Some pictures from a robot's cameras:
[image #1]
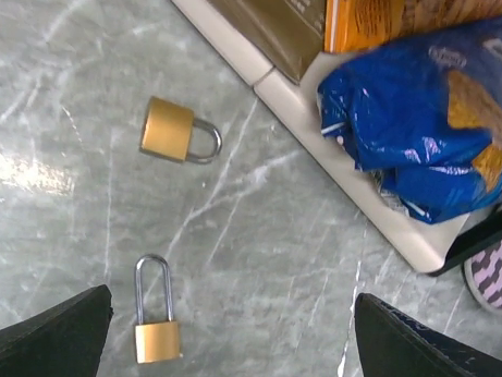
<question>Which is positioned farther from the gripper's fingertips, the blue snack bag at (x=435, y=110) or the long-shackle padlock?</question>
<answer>the blue snack bag</answer>
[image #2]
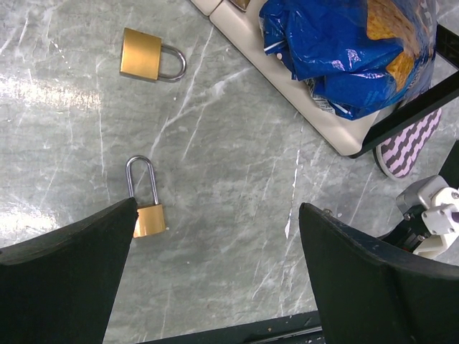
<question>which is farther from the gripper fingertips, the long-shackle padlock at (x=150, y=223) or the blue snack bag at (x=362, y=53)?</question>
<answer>the blue snack bag</answer>
